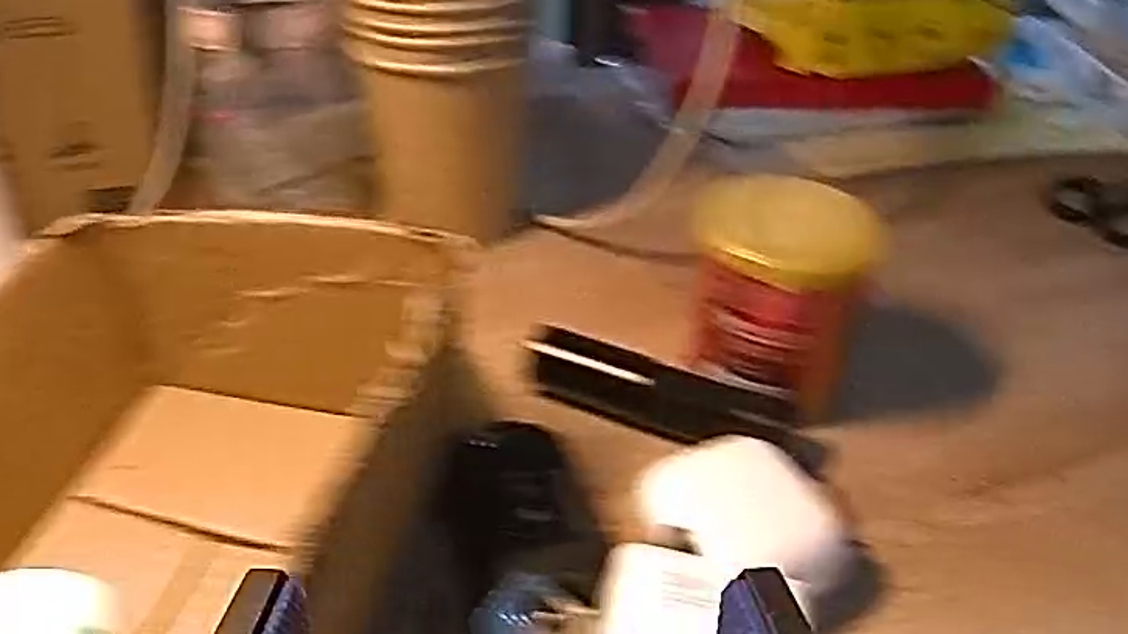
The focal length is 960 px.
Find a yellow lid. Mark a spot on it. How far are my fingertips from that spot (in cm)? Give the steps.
Where the fingertips would meet: at (517, 601), depth ≈ 12.9 cm
Yellow lid: at (779, 227), depth ≈ 27.6 cm
Forward = object depth − fingertip depth = 27.6 − 12.9 = 14.7 cm
Right of the fingertips ≈ 7.9 cm
Down from the fingertips ≈ -6.9 cm
Distance = √(forward² + right² + down²) = √(14.7² + 7.9² + (-6.9)²) = 18.1 cm
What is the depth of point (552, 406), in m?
0.307
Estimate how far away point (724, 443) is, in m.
0.263
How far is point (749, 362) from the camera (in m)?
0.285
